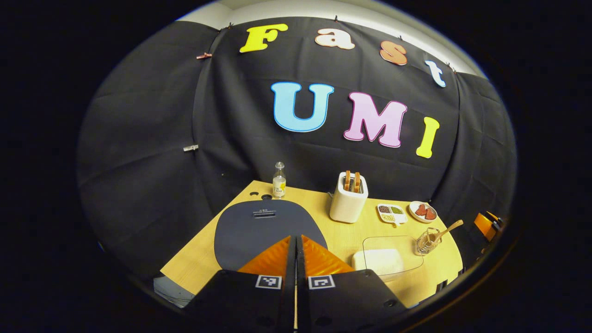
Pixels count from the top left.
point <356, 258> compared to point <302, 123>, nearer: point <356, 258>
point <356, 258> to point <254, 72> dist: 105.6 centimeters
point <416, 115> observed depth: 55.7 centimeters
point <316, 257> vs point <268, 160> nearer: point <316, 257>
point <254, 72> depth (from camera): 63.1 centimeters
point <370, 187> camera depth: 76.2 centimeters
